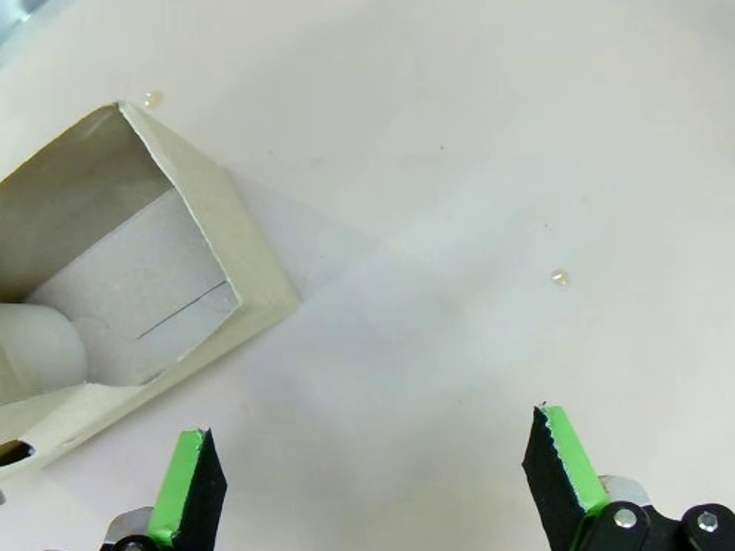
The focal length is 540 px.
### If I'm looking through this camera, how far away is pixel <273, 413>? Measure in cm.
~24.1cm

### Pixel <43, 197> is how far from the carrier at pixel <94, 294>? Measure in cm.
~7.8cm

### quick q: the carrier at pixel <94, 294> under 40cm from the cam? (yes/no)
yes

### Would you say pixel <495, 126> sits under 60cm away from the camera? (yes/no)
yes

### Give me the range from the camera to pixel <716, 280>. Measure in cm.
~22.5cm

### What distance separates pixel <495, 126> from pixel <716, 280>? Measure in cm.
~13.3cm

